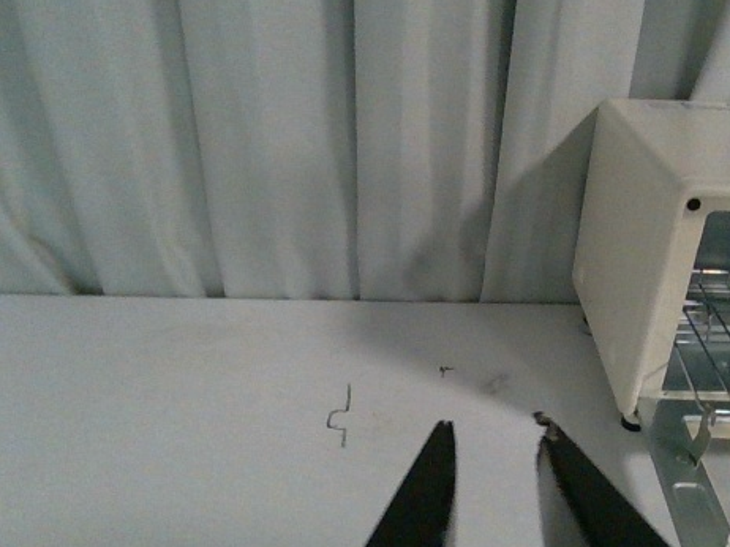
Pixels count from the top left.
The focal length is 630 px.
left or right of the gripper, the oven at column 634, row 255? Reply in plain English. Should be right.
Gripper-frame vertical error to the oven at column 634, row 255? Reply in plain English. Shift 11.7 cm down.
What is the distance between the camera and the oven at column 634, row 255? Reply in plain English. 41.6 cm.
